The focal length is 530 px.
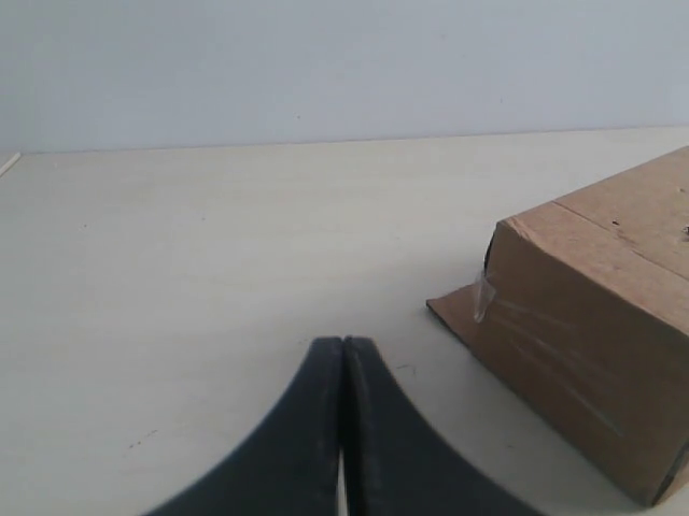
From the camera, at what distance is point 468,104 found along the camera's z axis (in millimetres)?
664

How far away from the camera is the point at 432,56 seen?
0.62 metres

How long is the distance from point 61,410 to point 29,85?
0.44 metres

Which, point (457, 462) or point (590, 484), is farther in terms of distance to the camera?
point (590, 484)

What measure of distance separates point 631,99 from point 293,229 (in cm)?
47.0

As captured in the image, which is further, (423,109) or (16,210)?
(423,109)

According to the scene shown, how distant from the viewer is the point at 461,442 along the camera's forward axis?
1.012ft

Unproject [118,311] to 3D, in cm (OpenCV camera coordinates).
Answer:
(-17.3, 6.0, 41.3)

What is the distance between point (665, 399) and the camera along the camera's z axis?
0.805 feet

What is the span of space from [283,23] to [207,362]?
0.40 m

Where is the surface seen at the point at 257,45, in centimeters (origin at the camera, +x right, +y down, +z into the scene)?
(-9.6, -21.5, 60.5)

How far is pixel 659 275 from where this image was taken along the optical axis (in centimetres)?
26.6

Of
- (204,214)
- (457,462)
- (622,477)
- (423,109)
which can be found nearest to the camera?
(457,462)

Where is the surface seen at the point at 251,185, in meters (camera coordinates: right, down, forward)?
(-0.100, -0.054, 0.583)

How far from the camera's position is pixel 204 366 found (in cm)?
36.3

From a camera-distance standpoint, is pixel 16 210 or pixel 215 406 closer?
pixel 215 406

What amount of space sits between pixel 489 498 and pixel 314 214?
1.548 ft

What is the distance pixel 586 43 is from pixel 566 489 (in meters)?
0.52

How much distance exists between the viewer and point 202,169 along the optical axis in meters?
0.62

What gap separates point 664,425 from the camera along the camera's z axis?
0.816 ft

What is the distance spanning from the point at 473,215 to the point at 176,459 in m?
0.34

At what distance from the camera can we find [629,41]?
627mm

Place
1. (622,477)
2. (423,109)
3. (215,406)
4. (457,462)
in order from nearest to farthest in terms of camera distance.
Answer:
1. (457,462)
2. (622,477)
3. (215,406)
4. (423,109)
